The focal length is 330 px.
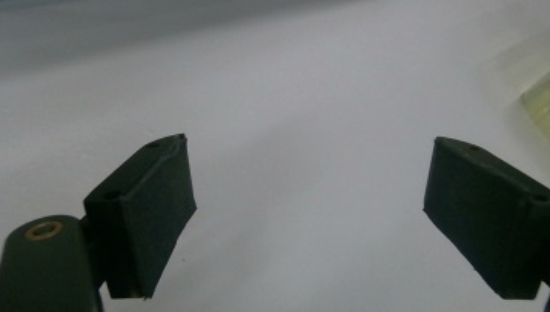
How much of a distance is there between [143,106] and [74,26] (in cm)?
5.8

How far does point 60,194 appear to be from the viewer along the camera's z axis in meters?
0.144

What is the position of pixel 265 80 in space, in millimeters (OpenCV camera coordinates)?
(-6, -45, 203)

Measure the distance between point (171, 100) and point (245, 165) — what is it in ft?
0.170

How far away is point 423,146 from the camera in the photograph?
223mm

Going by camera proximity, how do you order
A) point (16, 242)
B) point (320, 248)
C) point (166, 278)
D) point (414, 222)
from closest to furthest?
point (16, 242)
point (166, 278)
point (320, 248)
point (414, 222)

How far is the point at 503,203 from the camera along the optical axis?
0.077 metres

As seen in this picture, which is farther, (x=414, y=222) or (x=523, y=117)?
(x=523, y=117)

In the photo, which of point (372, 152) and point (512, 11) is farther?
point (512, 11)

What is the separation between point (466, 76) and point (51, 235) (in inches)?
11.79

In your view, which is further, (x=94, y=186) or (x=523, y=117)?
(x=523, y=117)

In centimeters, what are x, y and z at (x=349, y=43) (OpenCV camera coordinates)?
(5.4, -8.1, 24.2)

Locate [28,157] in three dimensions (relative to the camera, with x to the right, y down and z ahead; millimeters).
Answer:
(-106, 1, 146)

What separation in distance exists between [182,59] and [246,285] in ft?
0.416

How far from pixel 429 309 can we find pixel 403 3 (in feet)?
0.792

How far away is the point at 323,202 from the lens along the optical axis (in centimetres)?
18.2

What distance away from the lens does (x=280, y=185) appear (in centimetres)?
17.8

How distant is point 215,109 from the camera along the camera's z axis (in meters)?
0.185

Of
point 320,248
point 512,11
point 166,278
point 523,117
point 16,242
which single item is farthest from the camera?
point 512,11

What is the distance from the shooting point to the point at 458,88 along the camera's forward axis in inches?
10.30

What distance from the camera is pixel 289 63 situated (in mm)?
215

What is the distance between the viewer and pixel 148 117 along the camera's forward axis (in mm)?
171

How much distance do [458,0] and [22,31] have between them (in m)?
0.345
